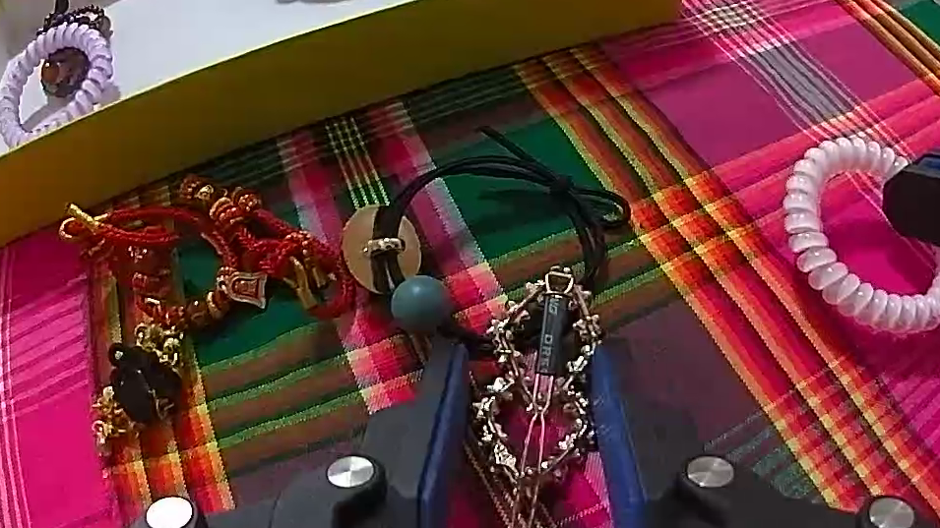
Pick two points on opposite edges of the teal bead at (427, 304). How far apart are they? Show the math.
Actual span: about 1.3 cm
Edges: (390, 304), (451, 304)
Span in the image = 451 - 390 = 61 px
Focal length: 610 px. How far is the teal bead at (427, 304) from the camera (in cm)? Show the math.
Depth = focal length * actual span / span in the image = 610 * 1.3 / 61 = 13.0 cm
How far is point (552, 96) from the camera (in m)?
0.181
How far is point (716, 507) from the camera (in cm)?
7.0
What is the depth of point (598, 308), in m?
0.138
